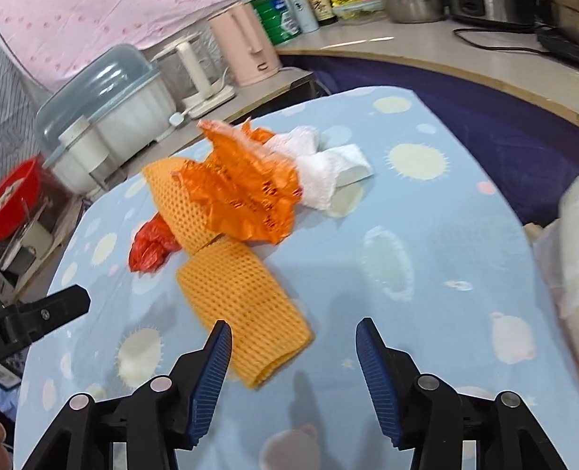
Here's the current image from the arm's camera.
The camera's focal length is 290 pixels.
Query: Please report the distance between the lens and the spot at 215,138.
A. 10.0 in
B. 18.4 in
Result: A
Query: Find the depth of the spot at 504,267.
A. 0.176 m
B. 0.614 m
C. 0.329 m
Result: A
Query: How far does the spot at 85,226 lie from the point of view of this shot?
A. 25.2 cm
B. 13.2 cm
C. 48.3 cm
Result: C
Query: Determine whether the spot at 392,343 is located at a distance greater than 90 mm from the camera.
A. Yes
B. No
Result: A
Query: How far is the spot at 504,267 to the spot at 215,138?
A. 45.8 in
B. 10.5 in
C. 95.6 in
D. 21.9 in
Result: B
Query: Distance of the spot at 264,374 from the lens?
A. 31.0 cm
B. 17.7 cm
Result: B
